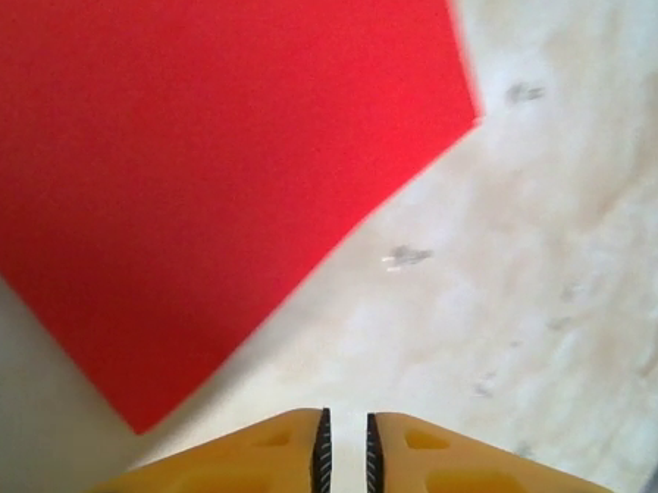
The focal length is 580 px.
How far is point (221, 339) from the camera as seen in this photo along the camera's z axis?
10.2 centimetres

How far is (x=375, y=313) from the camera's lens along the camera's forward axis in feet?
0.41

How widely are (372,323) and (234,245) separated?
4.0 cm

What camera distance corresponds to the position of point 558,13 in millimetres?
144

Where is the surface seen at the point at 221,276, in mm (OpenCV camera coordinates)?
(-18, 5, 99)

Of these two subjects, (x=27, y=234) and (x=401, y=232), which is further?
(x=401, y=232)

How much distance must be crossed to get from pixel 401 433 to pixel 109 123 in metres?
0.06

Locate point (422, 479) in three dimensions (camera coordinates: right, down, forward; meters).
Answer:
(0.011, 0.028, 0.070)

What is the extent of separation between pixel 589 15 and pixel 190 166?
124 mm

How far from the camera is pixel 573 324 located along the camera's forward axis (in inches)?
7.41

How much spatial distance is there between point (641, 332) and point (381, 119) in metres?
0.17

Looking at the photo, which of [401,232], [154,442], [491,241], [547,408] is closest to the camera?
[154,442]

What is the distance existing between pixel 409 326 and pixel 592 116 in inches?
3.49

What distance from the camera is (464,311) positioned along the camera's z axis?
0.481 feet

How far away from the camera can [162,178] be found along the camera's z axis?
88 mm

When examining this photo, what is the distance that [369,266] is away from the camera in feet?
0.40

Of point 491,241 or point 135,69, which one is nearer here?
point 135,69

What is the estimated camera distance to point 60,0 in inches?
2.91

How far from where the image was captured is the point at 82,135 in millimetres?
80

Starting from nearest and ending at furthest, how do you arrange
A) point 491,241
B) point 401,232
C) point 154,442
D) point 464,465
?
point 464,465
point 154,442
point 401,232
point 491,241

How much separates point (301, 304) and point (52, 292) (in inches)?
1.77

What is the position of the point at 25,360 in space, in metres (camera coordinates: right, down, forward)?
(-0.042, 0.016, 0.082)
